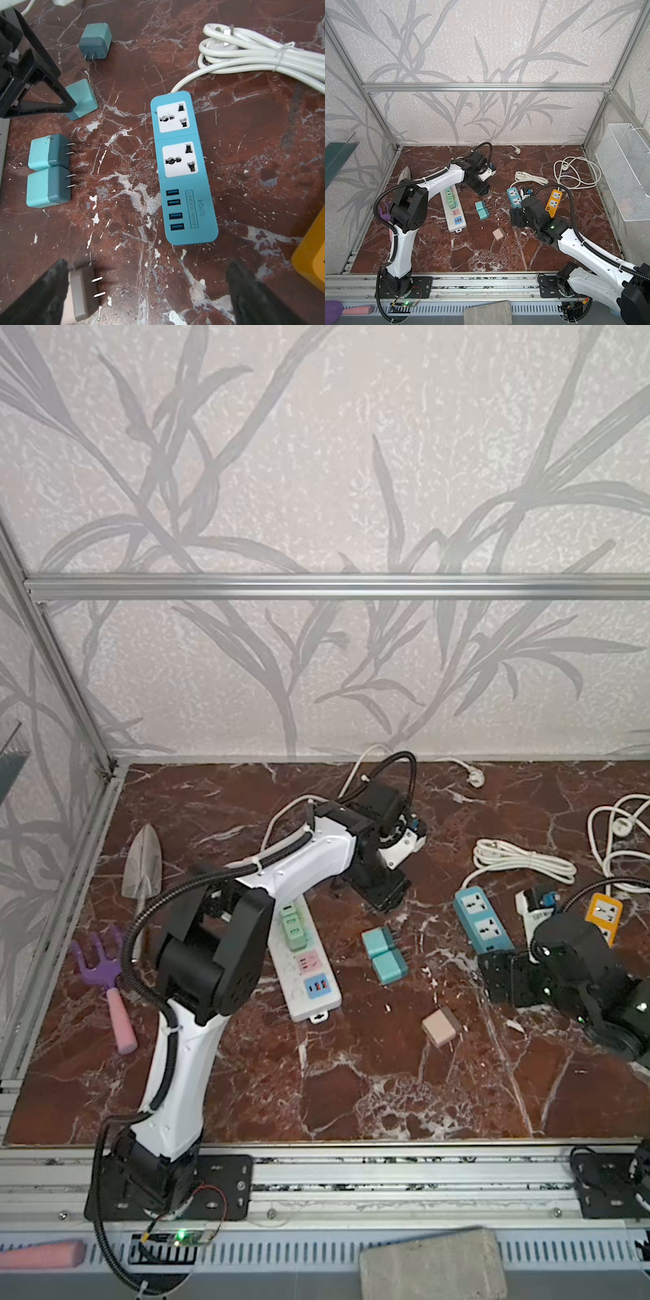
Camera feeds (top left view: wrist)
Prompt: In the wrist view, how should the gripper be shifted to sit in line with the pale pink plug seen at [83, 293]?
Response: 6.2 cm to the left, then 9.7 cm down

